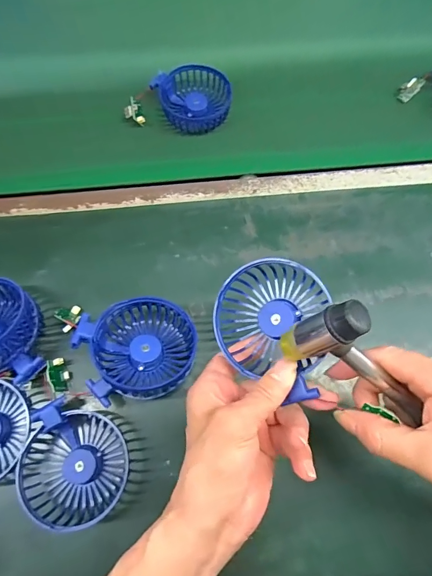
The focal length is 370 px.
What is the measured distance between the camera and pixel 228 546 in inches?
8.89

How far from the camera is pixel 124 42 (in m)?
0.77

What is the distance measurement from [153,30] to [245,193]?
557 millimetres

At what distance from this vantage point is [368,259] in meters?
0.41

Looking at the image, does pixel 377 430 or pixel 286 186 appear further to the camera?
pixel 286 186

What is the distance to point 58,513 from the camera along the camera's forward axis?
0.31 metres

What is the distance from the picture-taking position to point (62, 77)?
30.46 inches

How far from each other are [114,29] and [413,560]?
3.119ft

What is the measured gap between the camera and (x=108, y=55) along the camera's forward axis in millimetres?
772

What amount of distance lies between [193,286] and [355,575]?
0.949 feet

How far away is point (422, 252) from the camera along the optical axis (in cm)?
41.0

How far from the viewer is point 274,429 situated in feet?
0.87

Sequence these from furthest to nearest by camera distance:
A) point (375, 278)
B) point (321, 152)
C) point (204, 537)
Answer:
1. point (321, 152)
2. point (375, 278)
3. point (204, 537)

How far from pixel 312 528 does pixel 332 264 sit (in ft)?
0.83

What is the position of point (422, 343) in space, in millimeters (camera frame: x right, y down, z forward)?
(212, 57, 379)

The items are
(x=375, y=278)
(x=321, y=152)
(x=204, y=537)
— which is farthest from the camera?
(x=321, y=152)

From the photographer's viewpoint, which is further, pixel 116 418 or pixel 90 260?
pixel 90 260

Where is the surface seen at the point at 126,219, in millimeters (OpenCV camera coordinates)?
(-102, -77, 417)

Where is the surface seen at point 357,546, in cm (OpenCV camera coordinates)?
(12.2, 22.3, 31.9)

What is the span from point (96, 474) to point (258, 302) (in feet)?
0.68

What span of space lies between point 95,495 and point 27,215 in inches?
11.60

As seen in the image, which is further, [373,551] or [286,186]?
[286,186]

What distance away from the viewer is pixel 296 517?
0.32 m
